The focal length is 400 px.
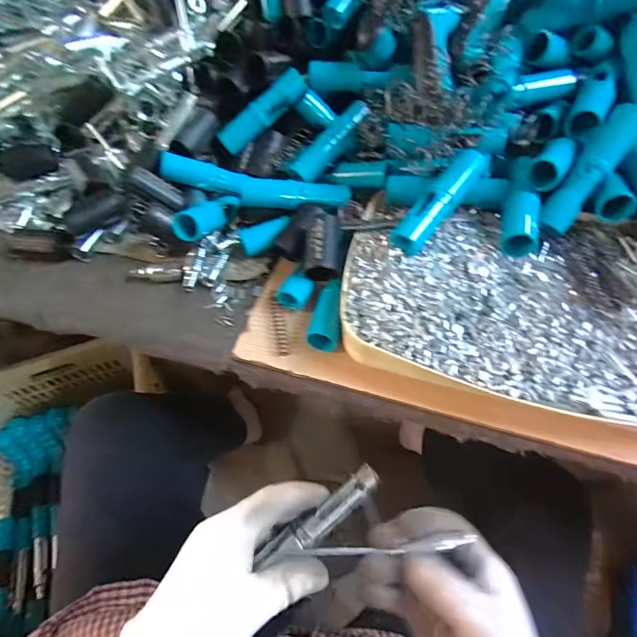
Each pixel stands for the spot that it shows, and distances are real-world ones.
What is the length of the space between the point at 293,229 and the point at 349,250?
0.076 m

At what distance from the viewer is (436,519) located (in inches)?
10.92

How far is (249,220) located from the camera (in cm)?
46.6

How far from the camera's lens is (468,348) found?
12.87 inches

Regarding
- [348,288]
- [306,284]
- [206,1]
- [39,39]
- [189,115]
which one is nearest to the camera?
[348,288]

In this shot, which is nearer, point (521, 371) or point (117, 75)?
point (521, 371)

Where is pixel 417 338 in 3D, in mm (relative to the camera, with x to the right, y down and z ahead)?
(82, 16, 329)

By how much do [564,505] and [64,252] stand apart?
0.717 m

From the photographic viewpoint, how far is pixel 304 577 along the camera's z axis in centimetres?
26.0

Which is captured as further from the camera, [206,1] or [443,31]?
[206,1]

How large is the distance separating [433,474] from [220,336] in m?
0.452

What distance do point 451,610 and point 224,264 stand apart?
14.57 inches

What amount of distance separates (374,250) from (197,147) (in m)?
0.272

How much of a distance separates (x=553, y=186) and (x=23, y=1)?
0.939m

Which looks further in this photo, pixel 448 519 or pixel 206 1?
pixel 206 1

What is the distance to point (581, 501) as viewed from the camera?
531mm

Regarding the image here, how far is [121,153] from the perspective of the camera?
53.2 centimetres

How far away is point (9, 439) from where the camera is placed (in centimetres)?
79.7

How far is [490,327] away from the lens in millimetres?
332

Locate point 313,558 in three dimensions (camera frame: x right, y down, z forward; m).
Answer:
(-0.003, 0.160, 0.266)

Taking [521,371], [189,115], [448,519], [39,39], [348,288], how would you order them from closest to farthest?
[448,519], [521,371], [348,288], [189,115], [39,39]

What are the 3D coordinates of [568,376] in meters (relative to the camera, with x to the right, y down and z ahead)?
(0.200, 0.047, 0.320)

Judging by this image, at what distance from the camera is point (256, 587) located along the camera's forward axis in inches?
9.96
